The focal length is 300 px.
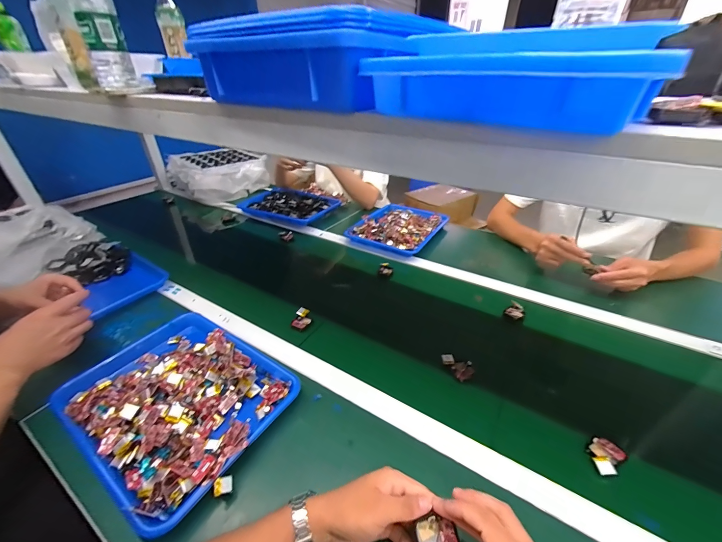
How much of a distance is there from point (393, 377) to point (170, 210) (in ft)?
4.018

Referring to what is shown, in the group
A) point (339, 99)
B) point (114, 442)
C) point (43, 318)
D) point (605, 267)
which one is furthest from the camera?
point (605, 267)

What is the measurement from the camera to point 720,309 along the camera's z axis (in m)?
0.678

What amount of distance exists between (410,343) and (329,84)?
0.445 metres

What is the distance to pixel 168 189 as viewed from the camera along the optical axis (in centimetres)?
128.5

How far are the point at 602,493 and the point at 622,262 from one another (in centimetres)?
50.7

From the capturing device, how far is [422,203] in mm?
2419

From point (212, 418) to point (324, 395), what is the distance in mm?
168

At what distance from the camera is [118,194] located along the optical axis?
1.629 metres

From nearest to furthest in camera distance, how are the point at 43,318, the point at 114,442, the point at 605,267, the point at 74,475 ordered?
1. the point at 114,442
2. the point at 43,318
3. the point at 74,475
4. the point at 605,267

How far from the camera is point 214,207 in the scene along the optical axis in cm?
117.6

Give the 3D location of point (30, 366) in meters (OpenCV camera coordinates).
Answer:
(-0.493, 0.142, 0.455)

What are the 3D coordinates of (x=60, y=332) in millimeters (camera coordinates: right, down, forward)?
(-470, 95, 476)

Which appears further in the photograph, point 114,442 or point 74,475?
point 74,475

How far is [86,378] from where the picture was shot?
20.23 inches

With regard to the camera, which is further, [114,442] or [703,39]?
[703,39]

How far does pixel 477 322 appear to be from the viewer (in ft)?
2.164

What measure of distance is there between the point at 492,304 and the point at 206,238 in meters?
1.128

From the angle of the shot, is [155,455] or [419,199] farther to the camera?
[419,199]

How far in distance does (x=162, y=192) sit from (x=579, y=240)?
1589 millimetres

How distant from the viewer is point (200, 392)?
1.553 ft

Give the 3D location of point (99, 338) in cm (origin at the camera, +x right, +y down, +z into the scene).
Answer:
(-51.2, 13.3, 59.7)

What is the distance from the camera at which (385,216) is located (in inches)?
40.93
